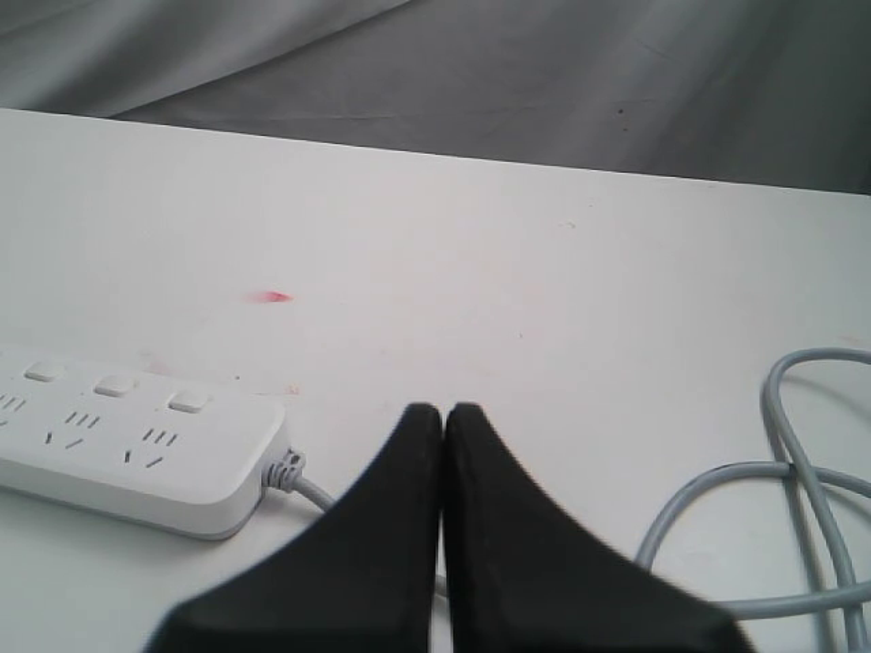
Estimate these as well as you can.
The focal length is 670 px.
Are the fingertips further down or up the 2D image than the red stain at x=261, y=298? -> Down.
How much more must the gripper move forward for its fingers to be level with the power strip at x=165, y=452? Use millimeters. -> 167mm.
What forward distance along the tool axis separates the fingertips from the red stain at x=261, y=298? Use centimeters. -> 34.0cm.
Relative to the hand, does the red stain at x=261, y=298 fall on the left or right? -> Left.
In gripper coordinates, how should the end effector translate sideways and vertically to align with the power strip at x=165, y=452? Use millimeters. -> 122mm left; 99mm down.
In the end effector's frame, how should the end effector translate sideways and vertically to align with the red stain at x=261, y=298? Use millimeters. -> 117mm left; 88mm down.
